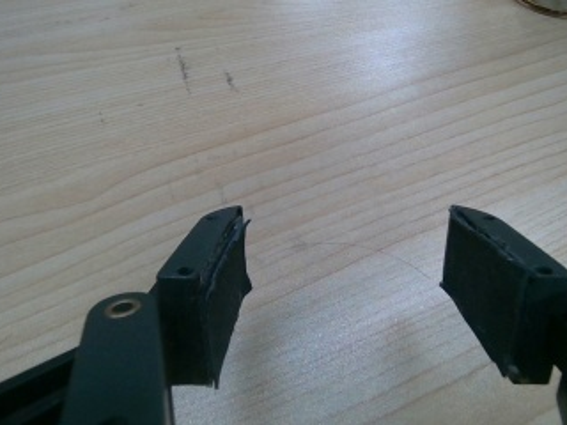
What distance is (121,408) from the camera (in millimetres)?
50

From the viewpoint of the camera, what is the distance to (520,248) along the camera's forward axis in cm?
7.5

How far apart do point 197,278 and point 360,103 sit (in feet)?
0.46

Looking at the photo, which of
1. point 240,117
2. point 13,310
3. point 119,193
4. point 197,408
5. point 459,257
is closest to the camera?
point 459,257

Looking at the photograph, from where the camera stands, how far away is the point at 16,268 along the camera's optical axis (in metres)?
0.15

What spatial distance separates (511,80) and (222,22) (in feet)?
0.53

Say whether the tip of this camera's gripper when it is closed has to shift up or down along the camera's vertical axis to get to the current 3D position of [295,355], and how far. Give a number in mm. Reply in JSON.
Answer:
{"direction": "down", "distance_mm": 38}

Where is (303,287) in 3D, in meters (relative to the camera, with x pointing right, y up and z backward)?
(0.007, -0.026, -0.134)

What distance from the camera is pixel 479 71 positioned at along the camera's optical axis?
19.2 cm

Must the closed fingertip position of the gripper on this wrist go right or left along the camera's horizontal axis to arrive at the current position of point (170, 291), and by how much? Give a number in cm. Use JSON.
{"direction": "left", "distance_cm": 3.7}

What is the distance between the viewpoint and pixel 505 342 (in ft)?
0.24

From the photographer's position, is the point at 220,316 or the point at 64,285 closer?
the point at 220,316

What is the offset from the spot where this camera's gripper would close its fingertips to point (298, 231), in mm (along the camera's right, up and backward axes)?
(-11, 0, -34)

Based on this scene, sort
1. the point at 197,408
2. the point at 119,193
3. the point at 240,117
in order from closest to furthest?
the point at 197,408, the point at 119,193, the point at 240,117

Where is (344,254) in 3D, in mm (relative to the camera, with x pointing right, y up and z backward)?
(23, -15, -140)

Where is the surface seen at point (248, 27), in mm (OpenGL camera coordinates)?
(-20, 107, -223)

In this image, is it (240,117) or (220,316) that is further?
(240,117)

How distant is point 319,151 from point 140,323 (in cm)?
12.0

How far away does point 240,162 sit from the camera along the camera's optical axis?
167 millimetres

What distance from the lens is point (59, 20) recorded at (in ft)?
0.78

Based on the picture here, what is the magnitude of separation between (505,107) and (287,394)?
0.527 feet

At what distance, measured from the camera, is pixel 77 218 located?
0.16 metres

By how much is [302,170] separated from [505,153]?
0.09 meters

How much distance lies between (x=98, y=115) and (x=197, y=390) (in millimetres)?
137

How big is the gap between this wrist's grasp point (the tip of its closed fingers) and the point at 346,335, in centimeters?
3.4

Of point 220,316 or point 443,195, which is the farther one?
point 443,195

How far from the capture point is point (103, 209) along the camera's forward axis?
0.16m
